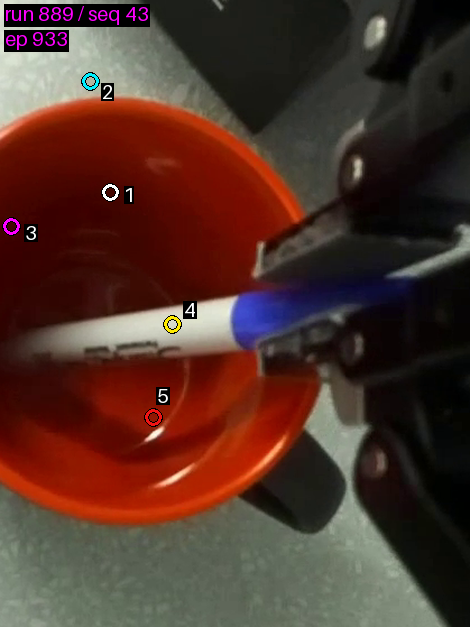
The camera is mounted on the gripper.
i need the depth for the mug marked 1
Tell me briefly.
Depth: 207 mm.

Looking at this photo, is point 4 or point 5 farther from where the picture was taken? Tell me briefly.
That's point 5.

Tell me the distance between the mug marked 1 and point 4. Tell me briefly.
Roughly 42 mm in a straight line.

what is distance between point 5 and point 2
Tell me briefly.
My estimate is 105 mm.

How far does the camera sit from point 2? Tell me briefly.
It's 267 mm away.

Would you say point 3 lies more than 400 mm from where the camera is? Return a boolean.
False

